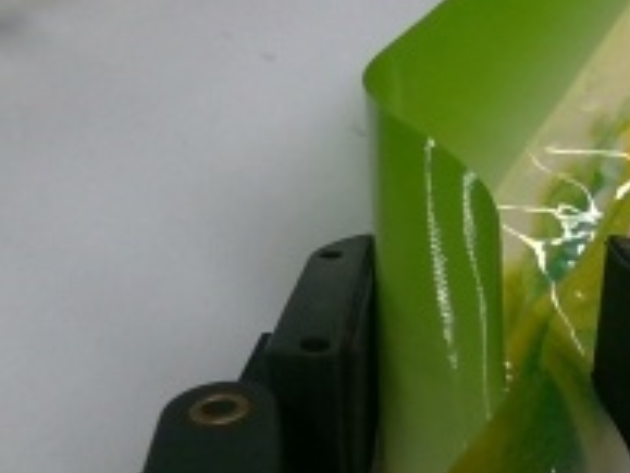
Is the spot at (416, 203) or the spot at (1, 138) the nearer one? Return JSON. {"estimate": "spot at (416, 203)"}
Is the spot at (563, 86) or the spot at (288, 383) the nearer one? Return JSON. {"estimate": "spot at (288, 383)"}
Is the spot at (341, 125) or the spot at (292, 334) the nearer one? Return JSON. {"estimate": "spot at (292, 334)"}
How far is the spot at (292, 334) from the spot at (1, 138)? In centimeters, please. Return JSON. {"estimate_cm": 8.0}
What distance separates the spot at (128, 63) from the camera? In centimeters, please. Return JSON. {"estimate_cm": 14.3}
